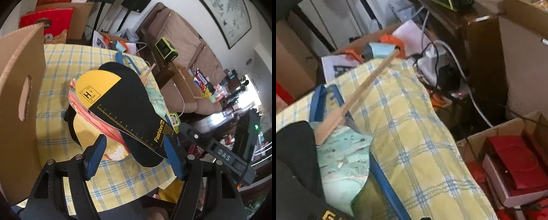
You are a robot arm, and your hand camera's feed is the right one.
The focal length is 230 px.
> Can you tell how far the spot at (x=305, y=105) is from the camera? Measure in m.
0.353 meters
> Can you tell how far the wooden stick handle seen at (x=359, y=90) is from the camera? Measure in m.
0.307 meters
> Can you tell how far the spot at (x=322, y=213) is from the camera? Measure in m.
0.147 meters
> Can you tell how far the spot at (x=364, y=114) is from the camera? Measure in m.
0.281 meters
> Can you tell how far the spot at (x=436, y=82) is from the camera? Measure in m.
0.572 meters
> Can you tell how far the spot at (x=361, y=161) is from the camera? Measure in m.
0.181 meters
